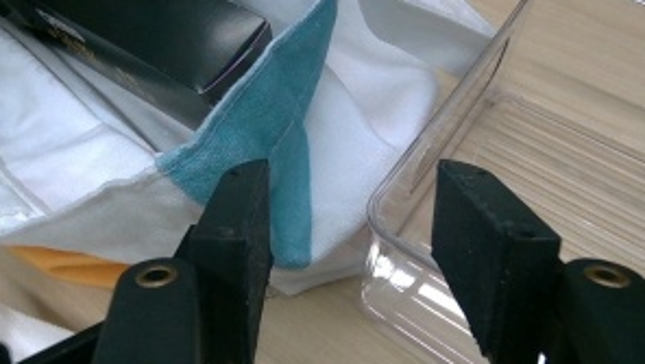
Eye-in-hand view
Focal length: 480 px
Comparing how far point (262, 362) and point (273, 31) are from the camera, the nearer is point (262, 362).
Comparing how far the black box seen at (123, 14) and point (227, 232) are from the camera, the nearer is point (227, 232).
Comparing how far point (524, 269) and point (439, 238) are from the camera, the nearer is point (524, 269).
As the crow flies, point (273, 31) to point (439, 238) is 16.8 centimetres.
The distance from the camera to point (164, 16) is 21.9 centimetres.
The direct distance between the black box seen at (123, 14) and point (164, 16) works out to 2.1 centimetres.
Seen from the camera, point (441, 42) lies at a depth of 20.1 centimetres.
